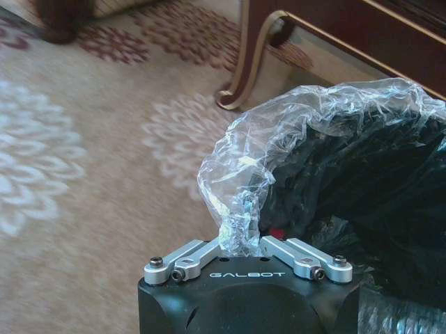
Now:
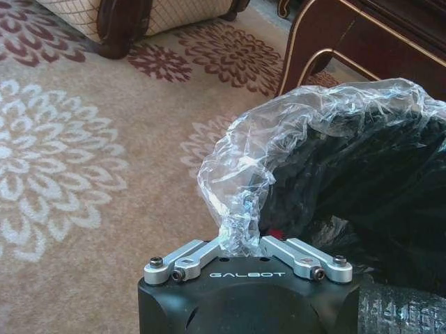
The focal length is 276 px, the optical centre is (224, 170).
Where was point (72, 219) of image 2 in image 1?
[25, 212]
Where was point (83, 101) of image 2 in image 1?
[29, 90]
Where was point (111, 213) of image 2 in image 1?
[70, 202]
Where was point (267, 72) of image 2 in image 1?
[231, 48]
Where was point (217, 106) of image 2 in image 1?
[179, 85]
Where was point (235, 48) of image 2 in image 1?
[196, 25]
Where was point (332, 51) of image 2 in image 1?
[286, 14]
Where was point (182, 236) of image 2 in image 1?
[148, 217]
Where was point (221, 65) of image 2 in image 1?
[182, 44]
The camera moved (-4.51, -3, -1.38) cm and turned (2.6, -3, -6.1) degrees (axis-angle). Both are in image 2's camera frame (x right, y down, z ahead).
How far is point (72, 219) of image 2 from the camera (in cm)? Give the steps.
Same point in image 1: (25, 212)
Lens distortion: small
Corrected for the turn = (25, 212) rotated by (-2.6, 3, 6.1) degrees = (41, 203)
Shift in x = 41 - 72 = -31 px
Pixels from centre = 41 - 224 = -183 px
Depth = (focal length * move right - pixels from centre * move ahead) / shift = (276 * (-4.51) - (-183) * (-1.38)) / (-31) = (-1244.76 - 252.54) / (-31) = -1497.3 / (-31) = 48.3 cm
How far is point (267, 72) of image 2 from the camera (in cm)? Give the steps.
Same point in image 1: (231, 48)
Lens distortion: small
Corrected for the turn = (231, 48) rotated by (-2.6, 3, 6.1) degrees = (257, 64)
Shift in x = 257 - 267 = -10 px
Pixels from centre = 257 - 224 = 33 px
Depth = (focal length * move right - pixels from centre * move ahead) / shift = (276 * (-4.51) - 33 * (-1.38)) / (-10) = (-1244.76 - (-45.54)) / (-10) = -1199.22 / (-10) = 119.9 cm
